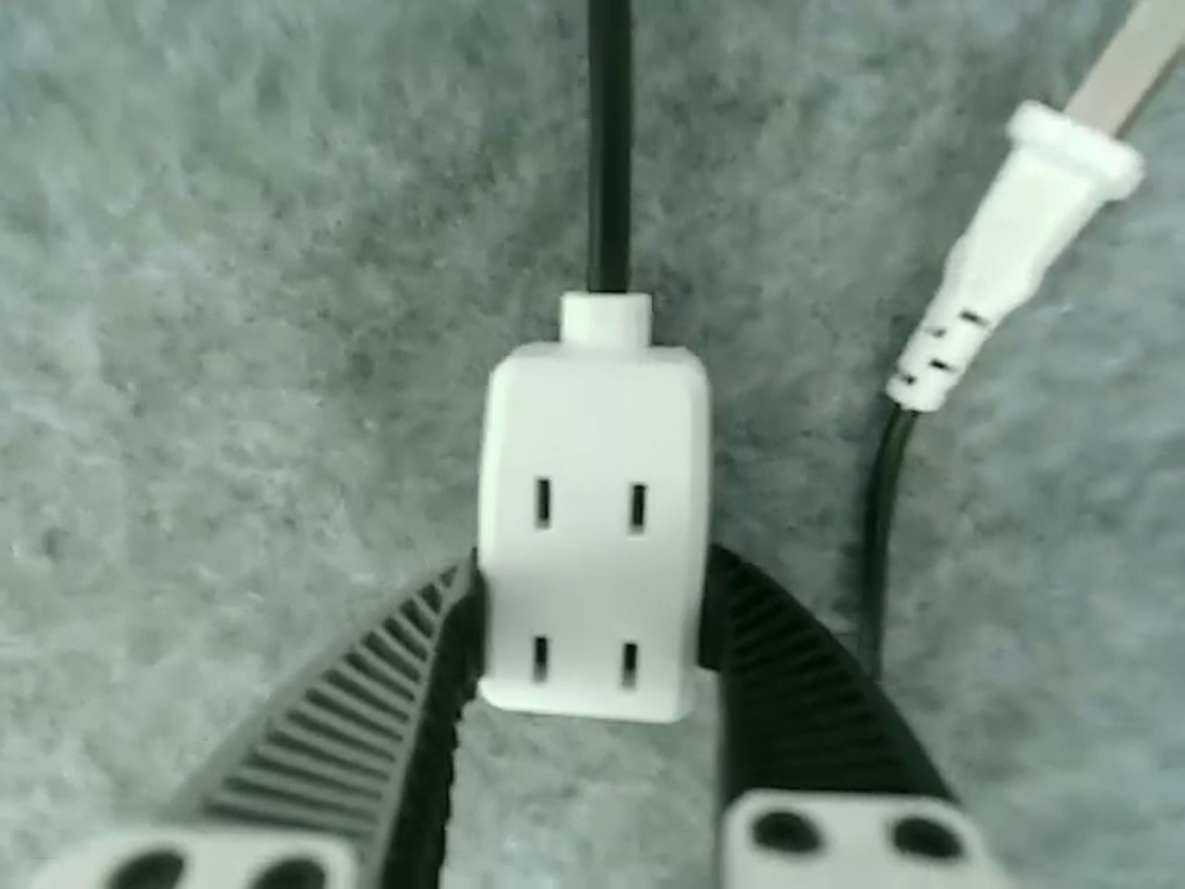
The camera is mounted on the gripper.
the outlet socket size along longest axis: 0.057 meters.
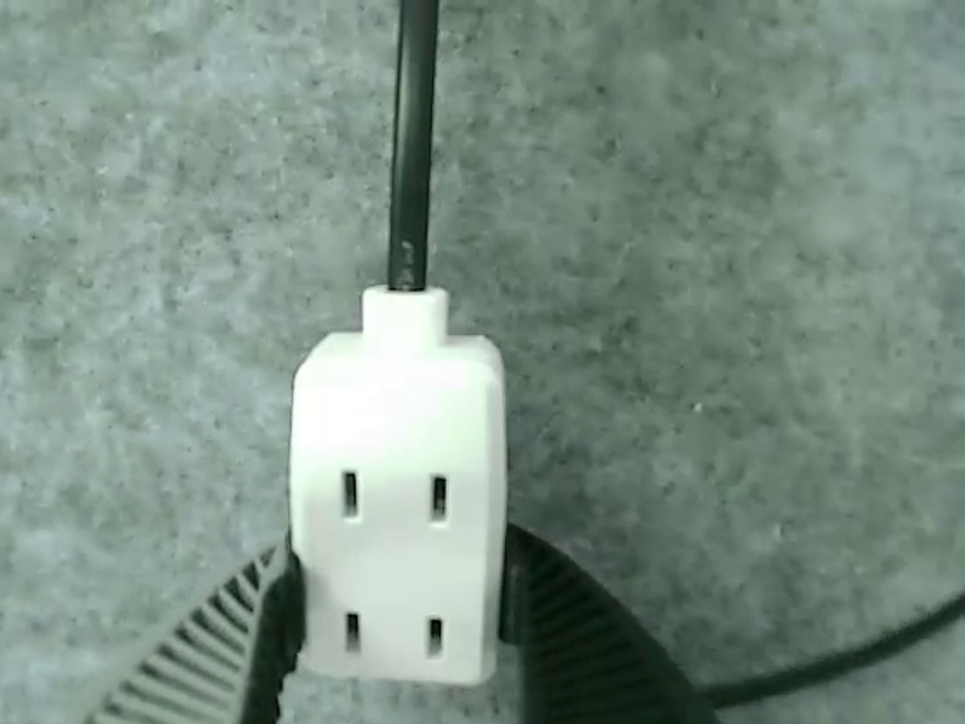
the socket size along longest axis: 0.056 meters.
